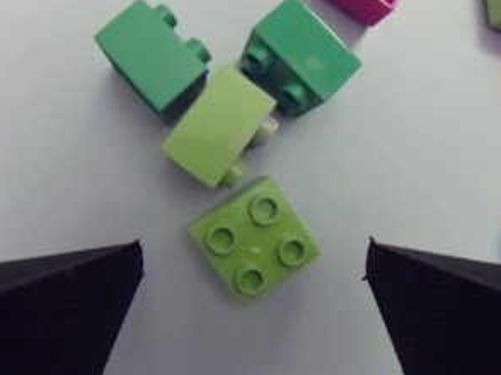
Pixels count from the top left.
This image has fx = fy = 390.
the tilted brick @ (220, 126) grip opening	0.8 inches
est. length of the tilted brick @ (220, 126)	1.2 inches
object width the lime brick @ (254, 236)	1.2 inches
d(the lime brick @ (254, 236), the tilted brick @ (220, 126))	1.4 inches
